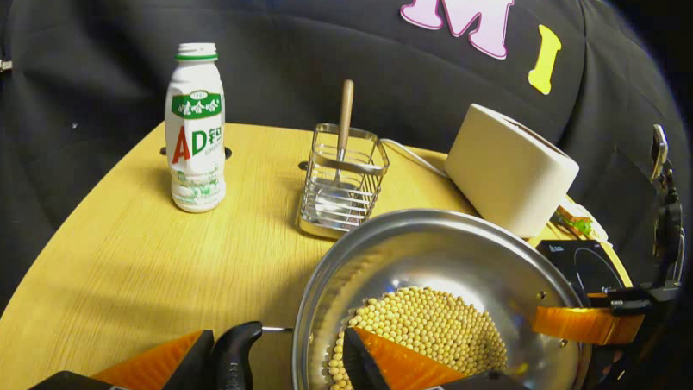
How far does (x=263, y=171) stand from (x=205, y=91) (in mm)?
183

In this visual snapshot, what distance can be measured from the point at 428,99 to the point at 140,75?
2.207 feet

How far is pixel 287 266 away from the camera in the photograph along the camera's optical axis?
24.2cm

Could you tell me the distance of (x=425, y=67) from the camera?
0.608 m

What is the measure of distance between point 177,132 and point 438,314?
303 millimetres

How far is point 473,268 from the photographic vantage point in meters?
0.260

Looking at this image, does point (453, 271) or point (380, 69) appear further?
point (380, 69)

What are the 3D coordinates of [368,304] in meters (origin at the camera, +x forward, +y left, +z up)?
(0.224, -0.022, -0.105)

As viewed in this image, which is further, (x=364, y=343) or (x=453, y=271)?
(x=453, y=271)

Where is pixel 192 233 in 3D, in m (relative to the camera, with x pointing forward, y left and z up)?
(0.237, 0.147, -0.042)

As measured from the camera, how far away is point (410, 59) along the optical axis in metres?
0.586

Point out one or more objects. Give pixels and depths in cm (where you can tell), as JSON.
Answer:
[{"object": "steel pot", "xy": [436, 254], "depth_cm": 25.8}, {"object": "milk bottle", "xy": [196, 129], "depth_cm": 21.0}, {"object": "wire basket", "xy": [343, 190]}]

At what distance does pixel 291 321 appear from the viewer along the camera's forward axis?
195mm

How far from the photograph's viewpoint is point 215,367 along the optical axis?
3.71 inches

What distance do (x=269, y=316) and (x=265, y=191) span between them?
0.185m

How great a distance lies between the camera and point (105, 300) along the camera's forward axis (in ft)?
0.463

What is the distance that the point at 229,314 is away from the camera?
0.180 m

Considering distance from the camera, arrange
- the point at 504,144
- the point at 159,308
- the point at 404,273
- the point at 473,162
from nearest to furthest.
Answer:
the point at 159,308 < the point at 404,273 < the point at 504,144 < the point at 473,162
